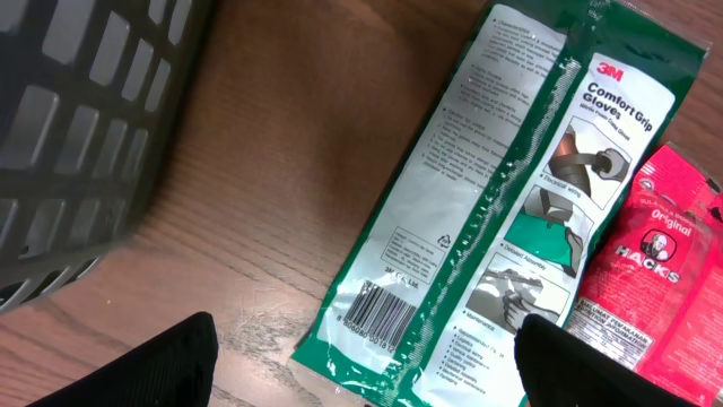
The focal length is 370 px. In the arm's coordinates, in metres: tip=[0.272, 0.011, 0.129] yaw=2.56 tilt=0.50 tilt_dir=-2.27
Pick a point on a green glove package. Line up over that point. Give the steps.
Green glove package: at (573, 77)
Going straight down, the gripper lands at: (347, 268)
Gap right in the picture ~ 0.138 m
Gap up in the picture ~ 0.120 m
Picture right, in the arm's axes = (cos(yaw), sin(yaw)) = (cos(2.56), sin(2.56)) = (-0.836, 0.549)
Picture up, in the arm's axes = (-sin(yaw), cos(yaw)) = (-0.549, -0.836)
Move = gap right * picture right + gap up * picture up = 0.138 * (-0.836, 0.549) + 0.120 * (-0.549, -0.836) = (-0.181, -0.025) m
New position = tip + move = (0.272, 0.011) + (-0.181, -0.025) = (0.091, -0.014) m
Length of the move = sqrt((-0.181)**2 + (-0.025)**2) = 0.183 m
Lined up already (within 0.02 m)? 0.183 >= 0.02, so no
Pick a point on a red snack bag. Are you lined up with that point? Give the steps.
Red snack bag: at (646, 317)
Going straight down, the gripper lands at: (347, 268)
Gap right in the picture ~ 0.172 m
Gap up in the picture ~ -0.023 m
Picture right, in the arm's axes = (cos(yaw), sin(yaw)) = (cos(2.56), sin(2.56)) = (-0.836, 0.549)
Picture up, in the arm's axes = (-sin(yaw), cos(yaw)) = (-0.549, -0.836)
Move = gap right * picture right + gap up * picture up = 0.172 * (-0.836, 0.549) + (-0.023) * (-0.549, -0.836) = (-0.131, 0.114) m
New position = tip + move = (0.272, 0.011) + (-0.131, 0.114) = (0.141, 0.125) m
Length of the move = sqrt((-0.131)**2 + 0.114**2) = 0.174 m
Lined up (within 0.02 m)? 0.174 >= 0.02, so no
